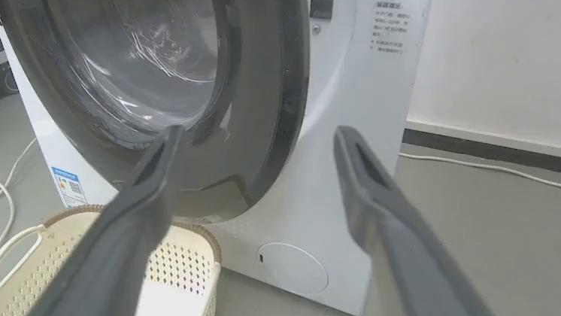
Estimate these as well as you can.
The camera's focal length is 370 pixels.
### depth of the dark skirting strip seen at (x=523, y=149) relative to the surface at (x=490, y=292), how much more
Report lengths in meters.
0.228 m.

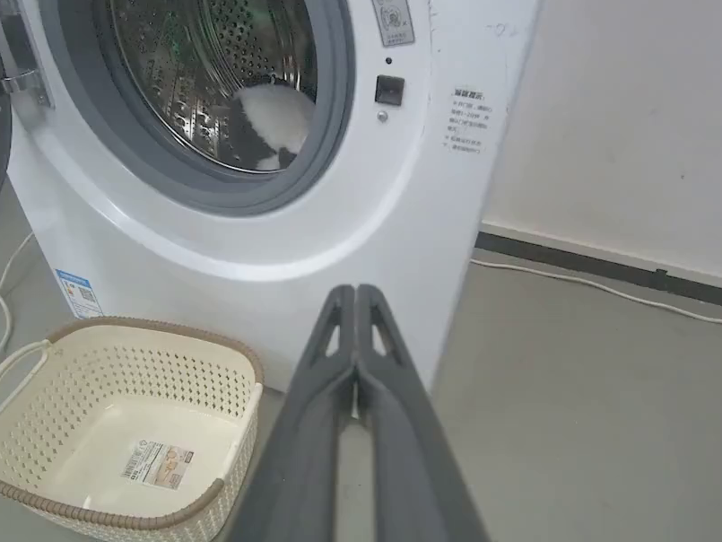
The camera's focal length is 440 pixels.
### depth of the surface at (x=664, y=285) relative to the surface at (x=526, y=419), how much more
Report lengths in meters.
0.231 m.

